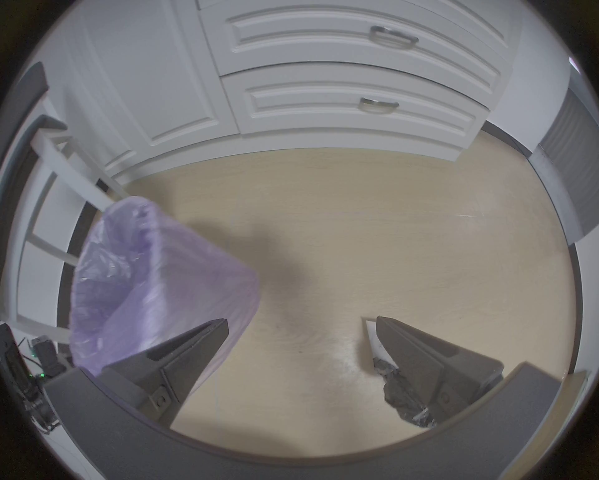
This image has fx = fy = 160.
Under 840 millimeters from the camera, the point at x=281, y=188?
Yes.
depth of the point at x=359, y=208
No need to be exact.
387 millimeters.
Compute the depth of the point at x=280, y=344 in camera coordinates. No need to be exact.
283 millimeters.
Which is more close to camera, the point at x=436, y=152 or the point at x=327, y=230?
The point at x=327, y=230.
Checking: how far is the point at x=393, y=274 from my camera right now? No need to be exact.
318 millimeters.
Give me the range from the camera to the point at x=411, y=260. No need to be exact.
325 millimeters.
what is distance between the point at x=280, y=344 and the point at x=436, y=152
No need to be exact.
763 millimeters.
